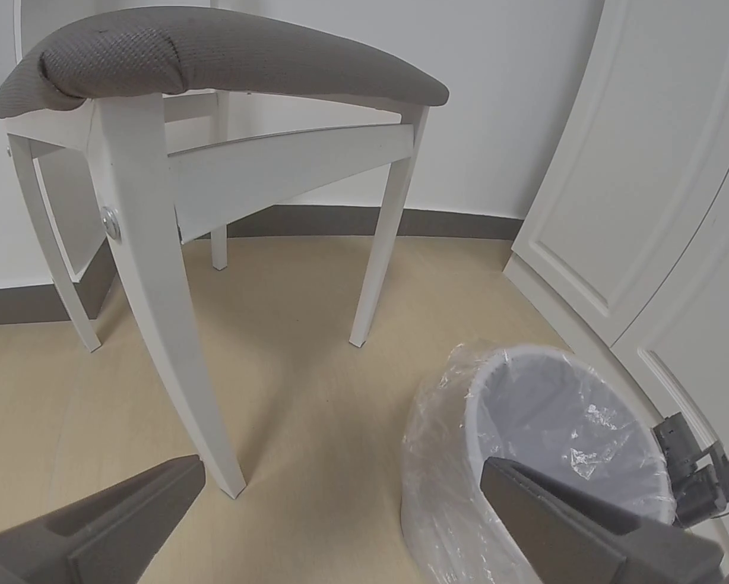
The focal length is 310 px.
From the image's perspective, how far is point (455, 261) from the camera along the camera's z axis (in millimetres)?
924

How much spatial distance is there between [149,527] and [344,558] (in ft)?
1.158

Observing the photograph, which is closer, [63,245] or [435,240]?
[63,245]

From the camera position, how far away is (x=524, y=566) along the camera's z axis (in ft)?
0.464

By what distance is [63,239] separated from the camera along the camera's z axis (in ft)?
1.224

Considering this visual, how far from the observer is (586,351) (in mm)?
662

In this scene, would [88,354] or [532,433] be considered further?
[88,354]

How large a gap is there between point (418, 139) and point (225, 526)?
20.86 inches

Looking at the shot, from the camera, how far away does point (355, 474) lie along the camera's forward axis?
0.382 m

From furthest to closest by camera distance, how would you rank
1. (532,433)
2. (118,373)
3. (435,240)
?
(435,240) → (118,373) → (532,433)

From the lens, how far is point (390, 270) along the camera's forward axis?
811mm

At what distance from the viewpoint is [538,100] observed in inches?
31.49

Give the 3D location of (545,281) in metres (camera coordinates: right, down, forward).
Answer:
(0.495, -0.032, 0.778)

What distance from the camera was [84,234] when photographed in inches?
17.33

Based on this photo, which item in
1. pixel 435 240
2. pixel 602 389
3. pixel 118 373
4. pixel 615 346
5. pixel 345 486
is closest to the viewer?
pixel 602 389

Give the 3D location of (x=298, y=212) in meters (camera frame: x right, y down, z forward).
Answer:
(-0.177, -0.217, 0.806)

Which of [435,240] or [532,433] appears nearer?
[532,433]

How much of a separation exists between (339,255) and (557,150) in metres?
0.644

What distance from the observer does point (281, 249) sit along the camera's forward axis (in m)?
0.780

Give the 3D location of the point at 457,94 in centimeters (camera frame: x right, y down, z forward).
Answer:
(25.4, -52.6, 73.0)

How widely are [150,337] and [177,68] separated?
0.135m

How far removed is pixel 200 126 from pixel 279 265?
1.230ft

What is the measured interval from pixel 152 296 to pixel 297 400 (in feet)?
1.228
